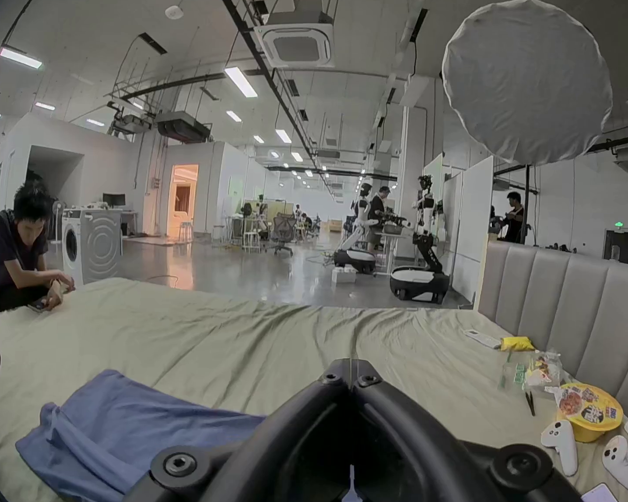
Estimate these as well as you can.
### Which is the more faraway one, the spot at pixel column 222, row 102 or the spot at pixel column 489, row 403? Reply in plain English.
Between the spot at pixel column 222, row 102 and the spot at pixel column 489, row 403, the more distant from the lens is the spot at pixel column 222, row 102.

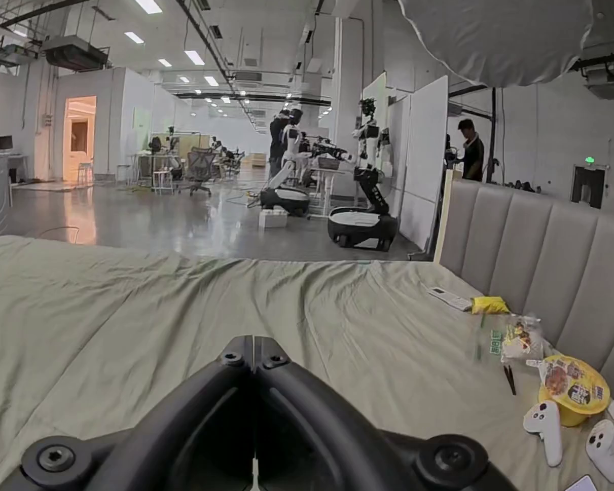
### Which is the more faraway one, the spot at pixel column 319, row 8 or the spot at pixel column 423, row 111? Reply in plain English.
Between the spot at pixel column 319, row 8 and the spot at pixel column 423, row 111, the more distant from the lens is the spot at pixel column 319, row 8.

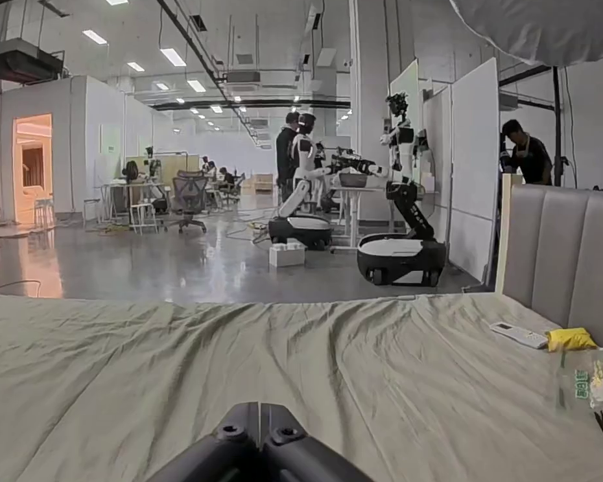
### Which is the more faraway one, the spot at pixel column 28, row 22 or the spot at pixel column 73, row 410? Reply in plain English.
Between the spot at pixel column 28, row 22 and the spot at pixel column 73, row 410, the more distant from the lens is the spot at pixel column 28, row 22.

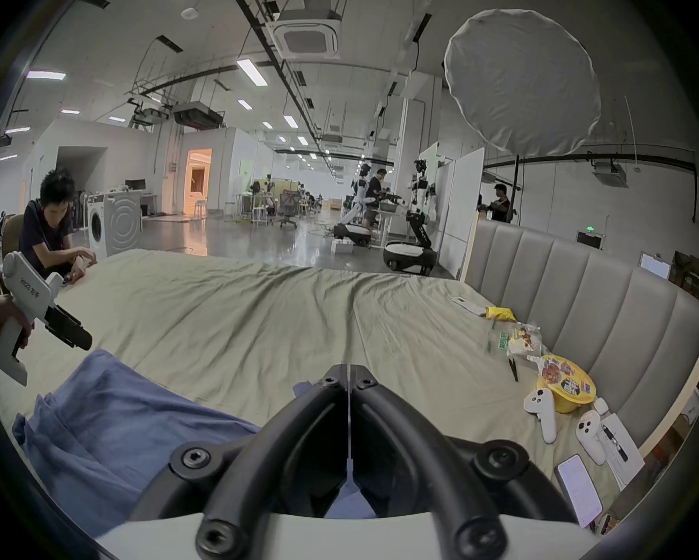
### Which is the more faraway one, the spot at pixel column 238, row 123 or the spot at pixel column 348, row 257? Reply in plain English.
Between the spot at pixel column 238, row 123 and the spot at pixel column 348, row 257, the more distant from the lens is the spot at pixel column 238, row 123.

